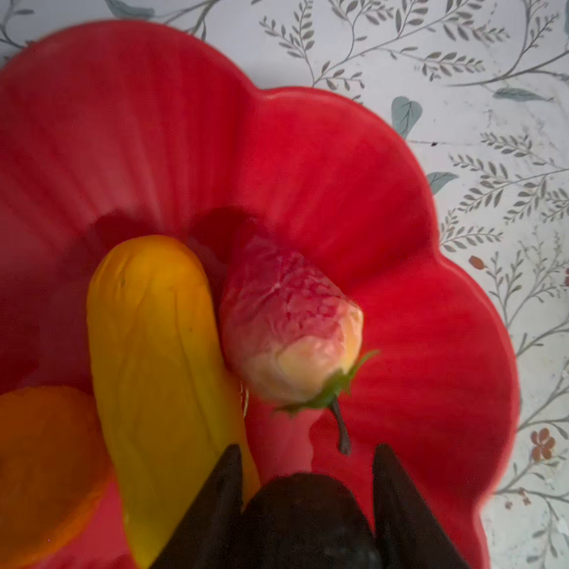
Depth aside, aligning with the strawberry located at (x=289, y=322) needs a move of 0.2 in to the left and 1.4 in up.
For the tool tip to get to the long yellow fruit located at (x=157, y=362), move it 1.7 in to the left, 0.9 in up and 0.5 in forward.
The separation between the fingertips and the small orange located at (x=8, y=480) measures 3.5 in.
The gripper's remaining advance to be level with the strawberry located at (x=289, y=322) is 0.6 in.
